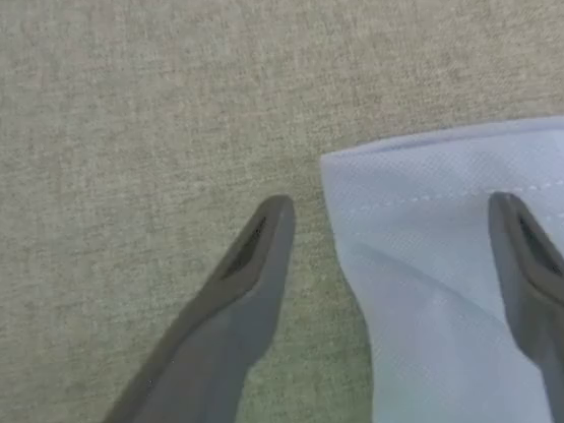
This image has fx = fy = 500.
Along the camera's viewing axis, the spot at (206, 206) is 120mm out.
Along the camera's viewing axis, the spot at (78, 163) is 126mm out.
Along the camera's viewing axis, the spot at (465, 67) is 113mm out.
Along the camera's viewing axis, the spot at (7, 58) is 133mm out.
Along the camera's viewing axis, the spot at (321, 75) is 118mm out.
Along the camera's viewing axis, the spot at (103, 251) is 123mm out.
